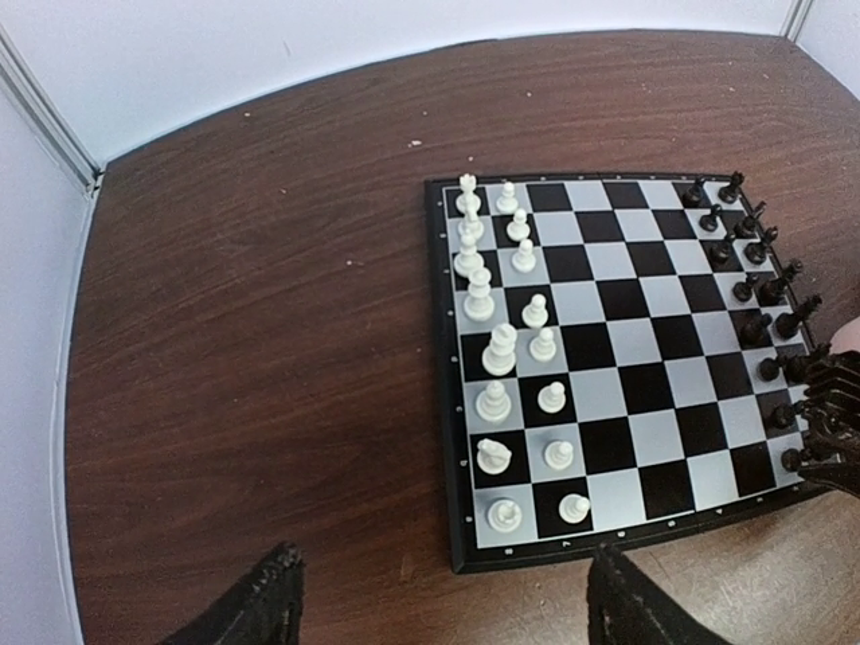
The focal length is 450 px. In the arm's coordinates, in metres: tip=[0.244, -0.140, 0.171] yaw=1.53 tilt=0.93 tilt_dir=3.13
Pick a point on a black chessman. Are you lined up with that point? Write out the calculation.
Black chessman: pixel (786, 325)
Spot straight below the gripper: (457, 565)
Gap right in the picture ~ 0.238 m
Gap up in the picture ~ 0.134 m
Picture right, in the arm's axes = (cos(yaw), sin(yaw)) = (cos(1.53), sin(1.53)) = (0.041, 0.999)
Picture up, in the arm's axes = (-sin(yaw), cos(yaw)) = (-0.999, 0.041)
Move = gap right * picture right + gap up * picture up = 0.238 * (0.041, 0.999) + 0.134 * (-0.999, 0.041) = (-0.124, 0.243) m
Goal = tip + move = (0.244, -0.140) + (-0.124, 0.243) = (0.120, 0.103) m
Length of the move = sqrt((-0.124)**2 + 0.243**2) = 0.273 m
Lined up (within 0.02 m)? 0.273 >= 0.02, so no
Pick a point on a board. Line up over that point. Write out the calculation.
Board: pixel (669, 403)
Spot straight below the gripper: (457, 565)
Gap right in the picture ~ 0.131 m
Gap up in the picture ~ 0.086 m
Picture right, in the arm's axes = (cos(yaw), sin(yaw)) = (cos(1.53), sin(1.53)) = (0.041, 0.999)
Picture up, in the arm's axes = (-sin(yaw), cos(yaw)) = (-0.999, 0.041)
Move = gap right * picture right + gap up * picture up = 0.131 * (0.041, 0.999) + 0.086 * (-0.999, 0.041) = (-0.081, 0.134) m
Goal = tip + move = (0.244, -0.140) + (-0.081, 0.134) = (0.163, -0.006) m
Length of the move = sqrt((-0.081)**2 + 0.134**2) = 0.157 m
Lined up before moving (within 0.02 m)? 0.157 >= 0.02, so no
